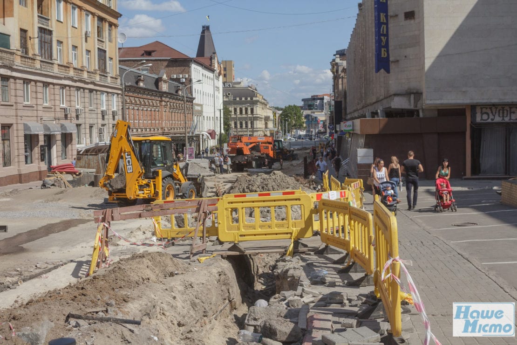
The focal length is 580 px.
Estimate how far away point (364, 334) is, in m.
5.980
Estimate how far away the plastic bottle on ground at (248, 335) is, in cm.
749.6
